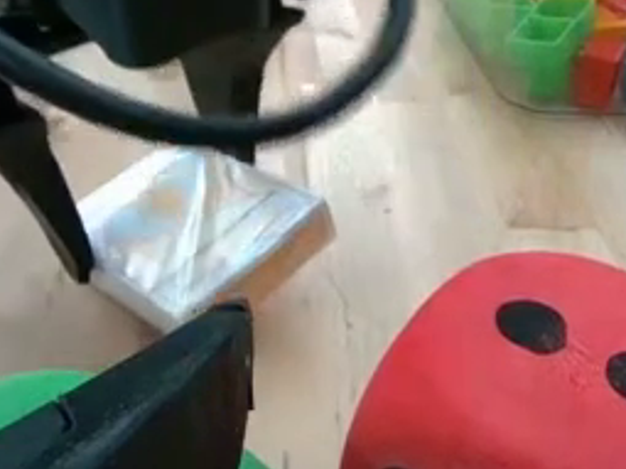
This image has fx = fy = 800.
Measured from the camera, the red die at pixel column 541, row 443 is 15.9 centimetres away.
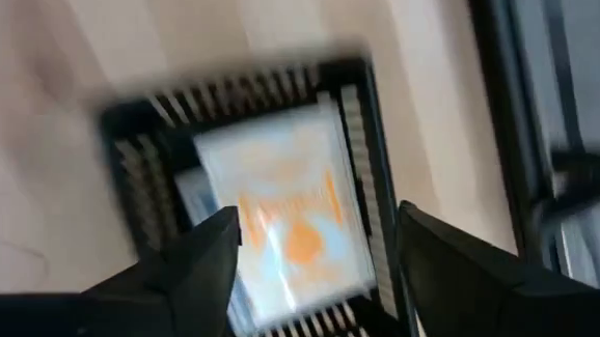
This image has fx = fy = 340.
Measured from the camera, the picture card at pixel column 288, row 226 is 16.5 centimetres away.
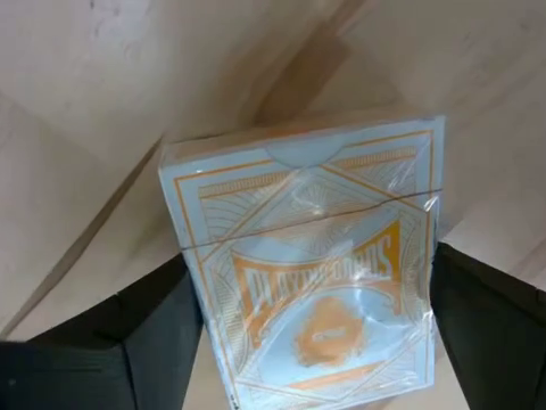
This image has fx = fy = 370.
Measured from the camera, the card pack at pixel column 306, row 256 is 7.8 centimetres away.
